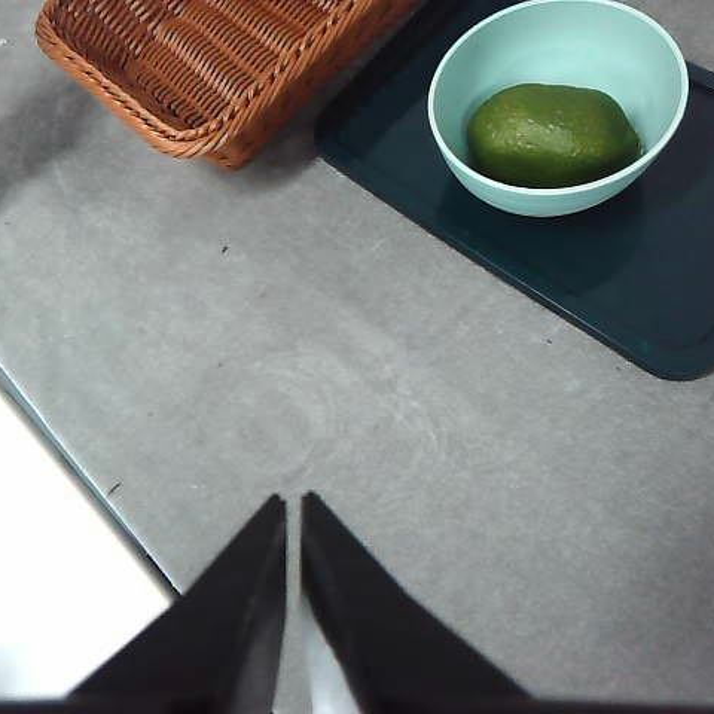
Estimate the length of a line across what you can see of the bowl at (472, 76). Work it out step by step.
Actual size ~ 11.9 cm
Opposite edges: (444, 160), (675, 44)
Size in the image = sqrt((675 - 444)**2 + (160 - 44)**2) = 258 px
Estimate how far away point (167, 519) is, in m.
0.363
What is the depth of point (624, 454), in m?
0.318
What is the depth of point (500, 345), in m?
0.351
